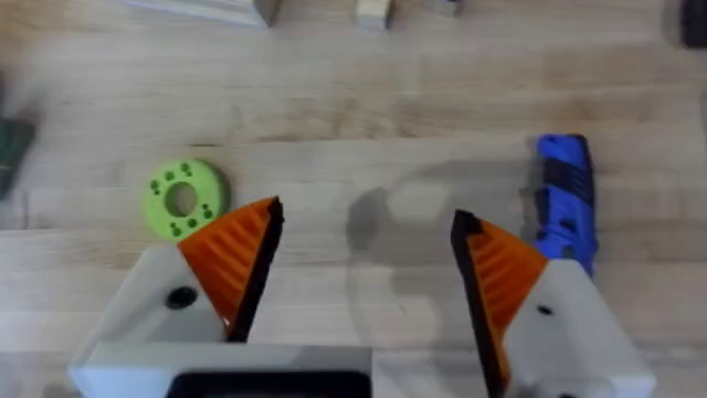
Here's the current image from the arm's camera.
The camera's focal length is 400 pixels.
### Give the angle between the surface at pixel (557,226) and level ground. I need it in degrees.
19 deg

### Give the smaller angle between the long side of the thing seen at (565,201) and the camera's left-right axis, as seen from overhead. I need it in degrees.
86 deg

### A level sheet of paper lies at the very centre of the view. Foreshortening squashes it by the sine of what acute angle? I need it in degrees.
83 deg

